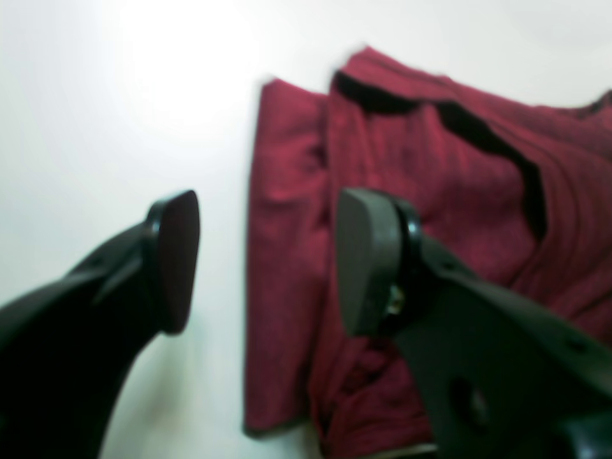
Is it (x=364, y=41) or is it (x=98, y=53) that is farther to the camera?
(x=364, y=41)

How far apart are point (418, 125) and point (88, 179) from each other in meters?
0.169

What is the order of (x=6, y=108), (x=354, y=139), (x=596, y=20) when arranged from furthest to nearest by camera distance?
(x=596, y=20)
(x=354, y=139)
(x=6, y=108)

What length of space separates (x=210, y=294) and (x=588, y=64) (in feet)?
0.975

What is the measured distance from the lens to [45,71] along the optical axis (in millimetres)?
139

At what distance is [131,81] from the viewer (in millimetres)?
151

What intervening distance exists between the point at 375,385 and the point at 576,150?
201 mm

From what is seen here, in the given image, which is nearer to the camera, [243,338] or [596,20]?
[243,338]

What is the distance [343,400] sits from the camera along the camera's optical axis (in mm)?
157

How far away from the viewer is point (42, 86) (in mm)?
138

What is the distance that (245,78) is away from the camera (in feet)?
0.558

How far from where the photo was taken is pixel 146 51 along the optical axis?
6.05 inches

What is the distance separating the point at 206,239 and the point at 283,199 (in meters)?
0.041

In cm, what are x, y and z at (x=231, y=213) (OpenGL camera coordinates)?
(-3.7, 0.8, -16.5)

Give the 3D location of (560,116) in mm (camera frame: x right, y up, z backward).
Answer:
(161, 72, -237)

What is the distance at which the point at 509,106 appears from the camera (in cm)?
22.5

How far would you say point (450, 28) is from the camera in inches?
8.51

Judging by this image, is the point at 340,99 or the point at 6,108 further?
the point at 340,99

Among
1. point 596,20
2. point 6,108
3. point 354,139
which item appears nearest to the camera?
point 6,108

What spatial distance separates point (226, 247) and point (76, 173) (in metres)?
0.074

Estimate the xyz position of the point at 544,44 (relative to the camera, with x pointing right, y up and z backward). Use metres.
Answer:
(0.156, 0.122, -0.244)

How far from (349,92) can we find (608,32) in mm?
218

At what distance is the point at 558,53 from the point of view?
248 mm
